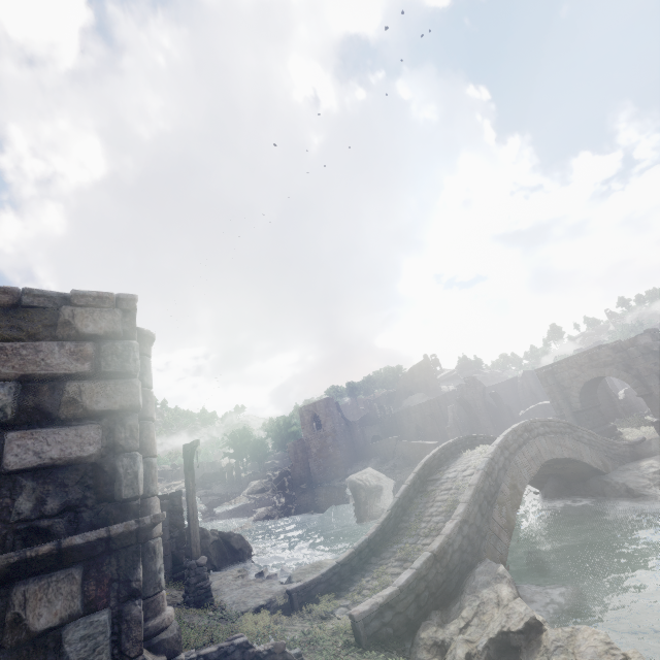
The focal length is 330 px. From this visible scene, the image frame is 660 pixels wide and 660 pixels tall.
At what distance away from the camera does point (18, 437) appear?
14.6 ft

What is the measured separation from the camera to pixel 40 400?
4.80 meters

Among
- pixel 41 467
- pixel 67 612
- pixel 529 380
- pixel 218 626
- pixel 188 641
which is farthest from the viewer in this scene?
pixel 529 380

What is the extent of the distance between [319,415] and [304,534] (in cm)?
2312

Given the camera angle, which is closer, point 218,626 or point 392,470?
point 218,626

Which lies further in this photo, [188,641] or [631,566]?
[631,566]

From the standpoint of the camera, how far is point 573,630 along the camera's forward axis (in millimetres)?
5750

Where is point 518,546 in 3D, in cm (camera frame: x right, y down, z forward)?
(862, 990, 1512)

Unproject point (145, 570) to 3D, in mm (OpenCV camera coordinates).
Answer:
(-2785, 3643, 4992)

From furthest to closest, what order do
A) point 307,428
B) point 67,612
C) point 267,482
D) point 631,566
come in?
1. point 267,482
2. point 307,428
3. point 631,566
4. point 67,612

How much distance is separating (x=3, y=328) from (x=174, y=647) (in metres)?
5.27

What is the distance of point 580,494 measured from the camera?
15.5 m

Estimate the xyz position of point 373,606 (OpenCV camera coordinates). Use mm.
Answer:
(1026, 6483, 7727)

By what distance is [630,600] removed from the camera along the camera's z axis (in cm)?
912

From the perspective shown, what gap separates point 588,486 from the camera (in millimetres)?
15352

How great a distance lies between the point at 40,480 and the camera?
14.5ft

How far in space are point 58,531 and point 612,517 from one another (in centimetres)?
1888

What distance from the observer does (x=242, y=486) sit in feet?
223

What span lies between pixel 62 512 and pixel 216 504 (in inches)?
2758

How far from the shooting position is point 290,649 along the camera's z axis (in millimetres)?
6719

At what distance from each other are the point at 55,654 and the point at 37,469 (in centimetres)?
212

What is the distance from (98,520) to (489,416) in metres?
39.7

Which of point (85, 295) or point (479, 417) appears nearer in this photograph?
point (85, 295)
